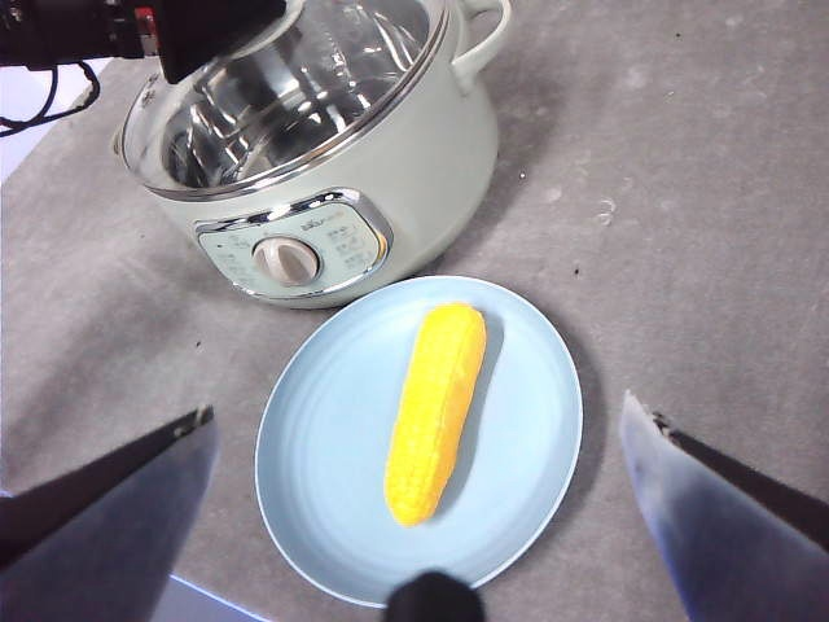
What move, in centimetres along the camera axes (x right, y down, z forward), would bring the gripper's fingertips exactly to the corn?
(1.3, 0.2, 20.4)
